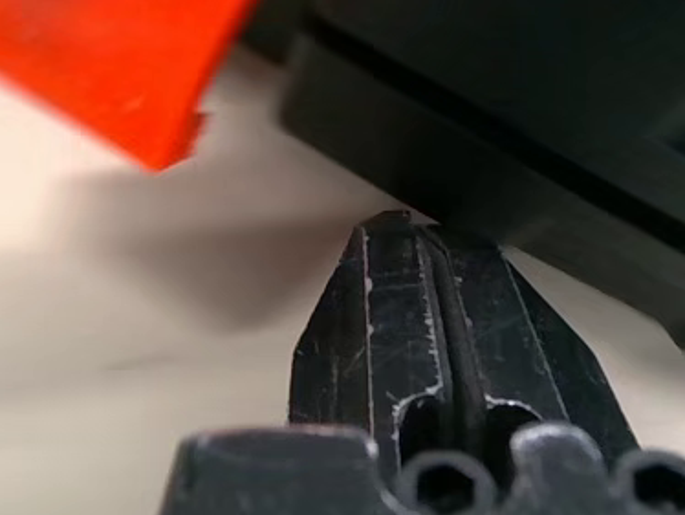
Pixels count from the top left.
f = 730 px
**Question:** How far is the spot at pixel (68,0) located from the spot at pixel (636,120) (cm)?
**Answer:** roughly 5.1 centimeters

**Question:** i need the depth for the spot at pixel (636,120)
Answer in cm.
**Answer:** roughly 6.5 centimeters

**Question:** At what distance from the camera does the spot at pixel (134,266) appear (cm)?
**Answer:** roughly 9.8 centimeters

**Question:** depth of the spot at pixel (315,380)
Answer in cm.
**Answer:** roughly 6.7 centimeters

**Question:** How far off is the spot at pixel (68,0) from whoever took this picture (cm)?
**Answer:** roughly 6.0 centimeters

**Question:** distance camera the spot at pixel (680,338)
Answer in cm.
**Answer:** roughly 10.6 centimeters

